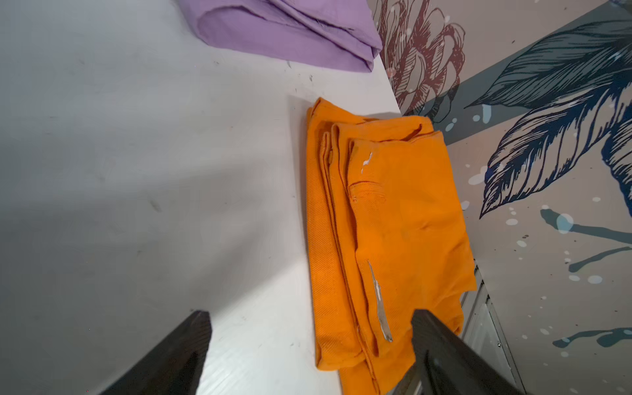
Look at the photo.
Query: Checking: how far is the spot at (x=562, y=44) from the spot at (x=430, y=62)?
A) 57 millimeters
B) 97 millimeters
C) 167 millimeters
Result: C) 167 millimeters
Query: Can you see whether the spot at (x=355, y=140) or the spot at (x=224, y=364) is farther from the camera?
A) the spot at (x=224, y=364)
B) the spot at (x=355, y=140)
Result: B) the spot at (x=355, y=140)
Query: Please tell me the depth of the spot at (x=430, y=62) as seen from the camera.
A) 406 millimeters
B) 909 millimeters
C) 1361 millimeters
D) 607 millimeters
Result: A) 406 millimeters
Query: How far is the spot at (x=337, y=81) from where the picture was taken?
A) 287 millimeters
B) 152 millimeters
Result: A) 287 millimeters
